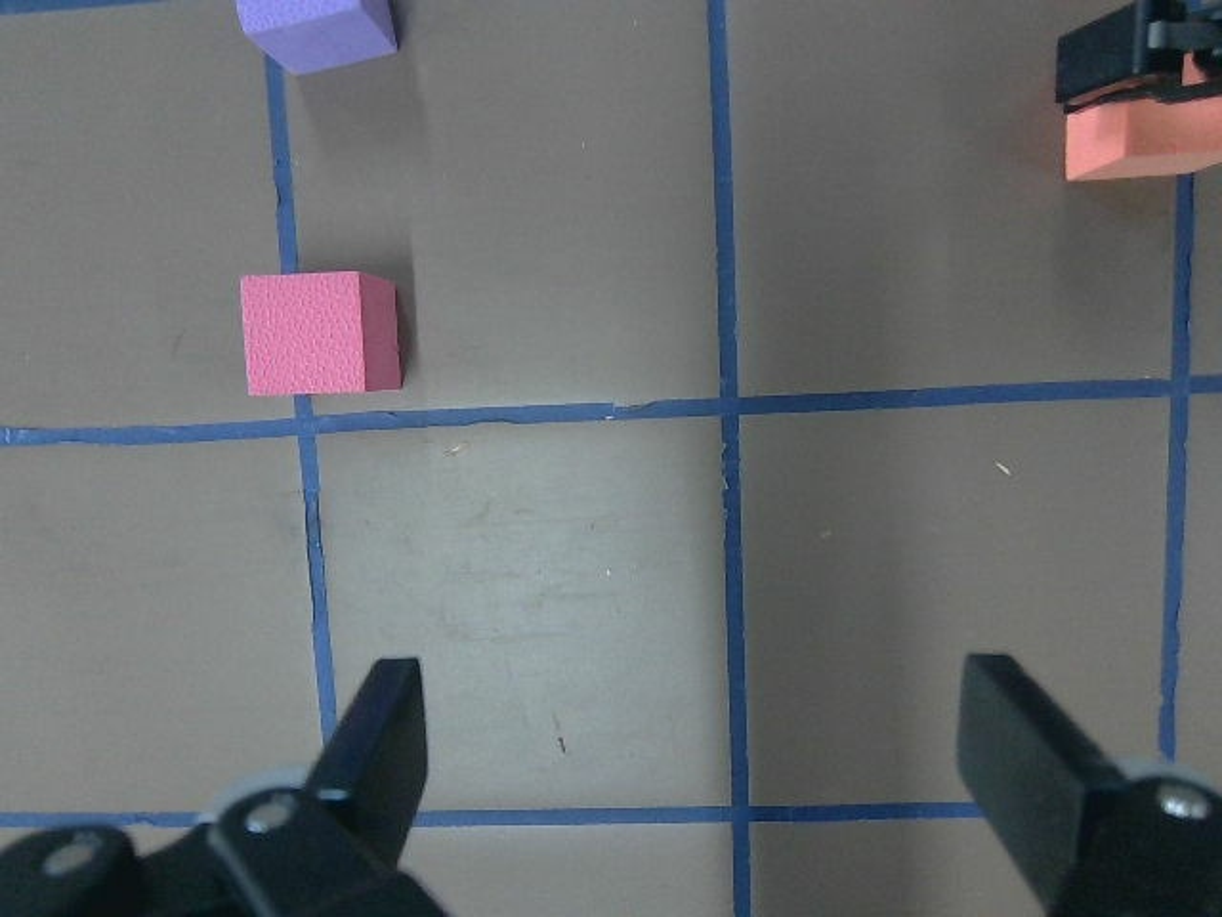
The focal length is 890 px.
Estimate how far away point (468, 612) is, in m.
0.52
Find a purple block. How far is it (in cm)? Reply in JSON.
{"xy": [312, 37], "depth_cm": 44.2}
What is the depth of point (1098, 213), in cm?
46.7
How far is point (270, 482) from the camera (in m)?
0.51
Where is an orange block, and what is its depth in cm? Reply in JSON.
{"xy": [1121, 138], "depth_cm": 41.0}
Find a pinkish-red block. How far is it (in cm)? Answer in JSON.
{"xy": [319, 333], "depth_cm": 44.4}
